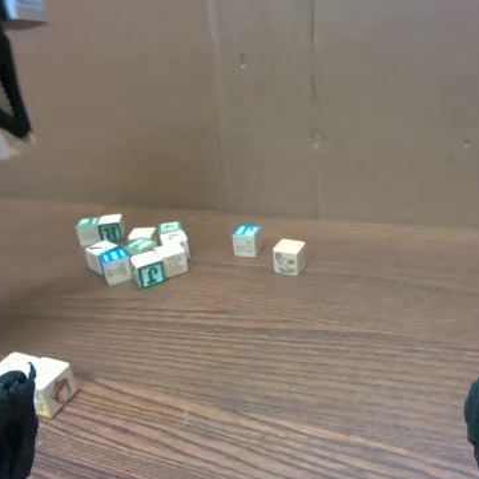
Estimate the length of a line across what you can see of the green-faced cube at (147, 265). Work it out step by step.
True size ≈ 3.9 cm
Edge pixels: (144, 253), (152, 285)
Size in the image = √((152 - 144)² + (285 - 253)²) = 33 px
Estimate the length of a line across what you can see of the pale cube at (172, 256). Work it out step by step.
True size ≈ 4.0 cm
Edge pixels: (167, 243), (179, 274)
Size in the image = √((179 - 167)² + (274 - 243)²) = 33 px
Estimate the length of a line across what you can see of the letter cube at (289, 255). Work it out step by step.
True size ≈ 4.0 cm
Edge pixels: (289, 240), (289, 274)
Size in the image = 274 - 240 = 34 px
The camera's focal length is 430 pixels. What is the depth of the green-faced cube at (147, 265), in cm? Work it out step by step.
Depth = focal length × true size / size in the image = 430 × 3.9 / 33 = 50.8 cm
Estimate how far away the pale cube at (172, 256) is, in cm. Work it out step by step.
Depth = focal length × true size / size in the image = 430 × 4.0 / 33 = 52.1 cm
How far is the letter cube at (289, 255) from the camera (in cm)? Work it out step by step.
Depth = focal length × true size / size in the image = 430 × 4.0 / 34 = 50.6 cm
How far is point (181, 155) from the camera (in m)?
0.69
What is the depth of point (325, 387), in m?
0.34
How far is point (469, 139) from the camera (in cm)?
53.6
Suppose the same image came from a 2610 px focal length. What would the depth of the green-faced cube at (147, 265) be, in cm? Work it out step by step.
Depth = focal length × true size / size in the image = 2610 × 3.9 / 33 = 308.5 cm
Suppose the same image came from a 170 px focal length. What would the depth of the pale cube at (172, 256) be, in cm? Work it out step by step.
Depth = focal length × true size / size in the image = 170 × 4.0 / 33 = 20.6 cm
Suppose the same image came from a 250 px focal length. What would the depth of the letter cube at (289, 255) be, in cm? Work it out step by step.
Depth = focal length × true size / size in the image = 250 × 4.0 / 34 = 29.4 cm
